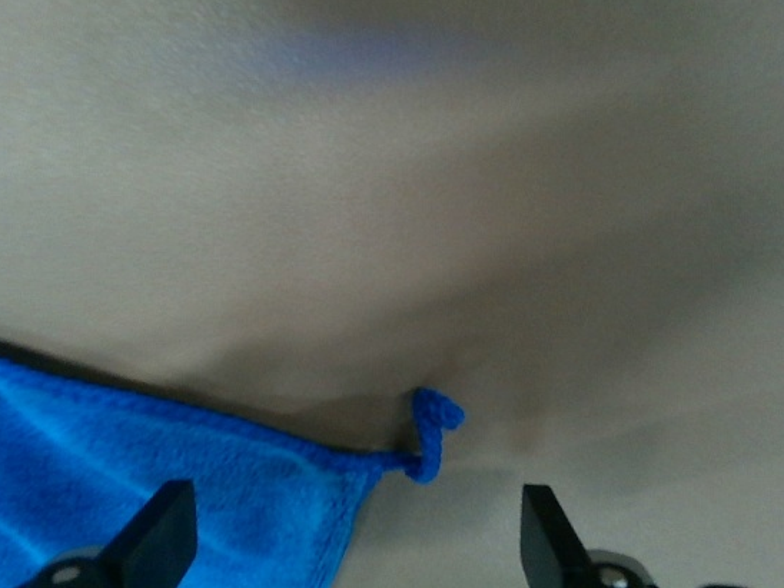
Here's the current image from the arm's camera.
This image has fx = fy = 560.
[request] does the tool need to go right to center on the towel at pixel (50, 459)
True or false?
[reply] False
